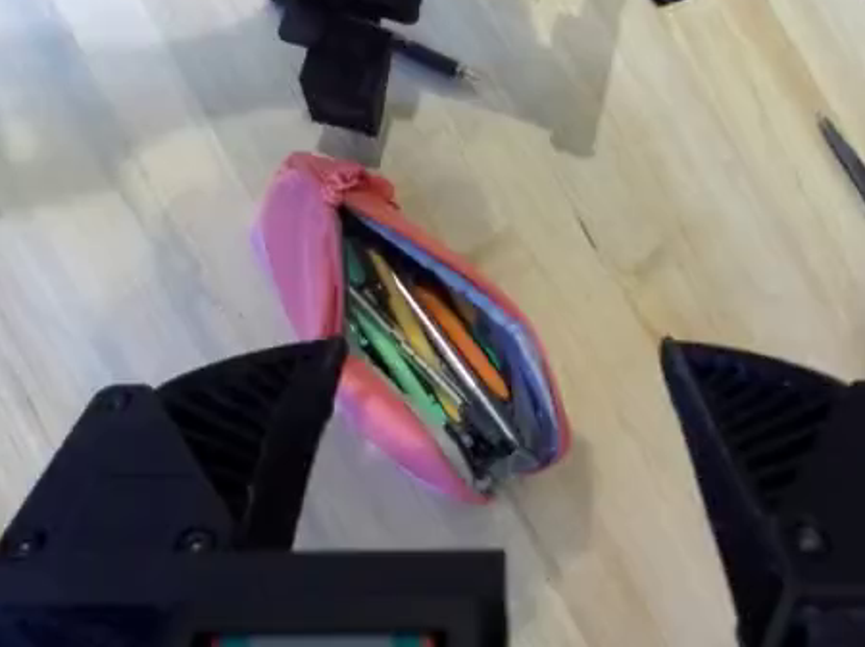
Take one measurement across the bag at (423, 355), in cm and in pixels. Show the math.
Physical size ~ 21.6 cm
Edge pixels: (265, 202), (540, 468)
Size in pixels = sqrt((540 - 265)**2 + (468 - 202)**2) = 383 px
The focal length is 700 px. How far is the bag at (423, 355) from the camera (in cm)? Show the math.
Depth = focal length * physical size / size in pixels = 700 * 21.6 / 383 = 39.5 cm
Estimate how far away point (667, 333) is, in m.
0.479
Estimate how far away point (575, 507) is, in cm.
44.8
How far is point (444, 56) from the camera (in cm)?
46.2
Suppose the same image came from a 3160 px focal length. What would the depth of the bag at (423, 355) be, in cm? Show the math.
Depth = focal length * physical size / size in pixels = 3160 * 21.6 / 383 = 178.2 cm
